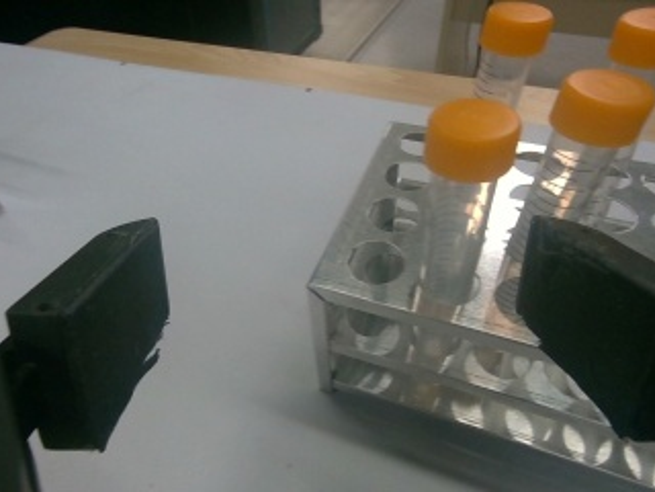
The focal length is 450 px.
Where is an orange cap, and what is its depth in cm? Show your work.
Pixel: (475, 126)
Edges: (426, 135), (513, 145)
Apparent size = sqrt((513 - 426)^2 + (145 - 135)^2) = 88 px
Actual size: about 1.9 cm
Distance from the camera = focal length * actual size / apparent size = 450 * 1.9 / 88 = 9.7 cm
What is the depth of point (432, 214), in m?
0.116
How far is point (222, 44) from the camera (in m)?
1.426
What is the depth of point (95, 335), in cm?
7.0
